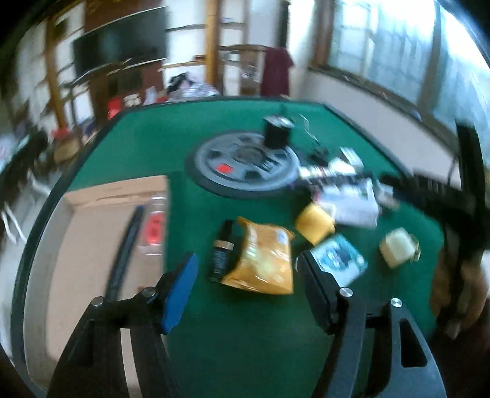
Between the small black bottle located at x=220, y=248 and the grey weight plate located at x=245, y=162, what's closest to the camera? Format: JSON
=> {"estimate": "small black bottle"}
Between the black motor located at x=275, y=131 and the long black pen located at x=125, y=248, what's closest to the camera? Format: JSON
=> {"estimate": "long black pen"}
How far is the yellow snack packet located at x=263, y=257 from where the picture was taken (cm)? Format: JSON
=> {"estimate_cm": 17.5}
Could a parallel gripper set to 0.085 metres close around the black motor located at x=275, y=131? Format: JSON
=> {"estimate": true}
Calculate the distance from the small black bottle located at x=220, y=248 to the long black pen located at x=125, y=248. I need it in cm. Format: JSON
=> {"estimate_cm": 11.1}
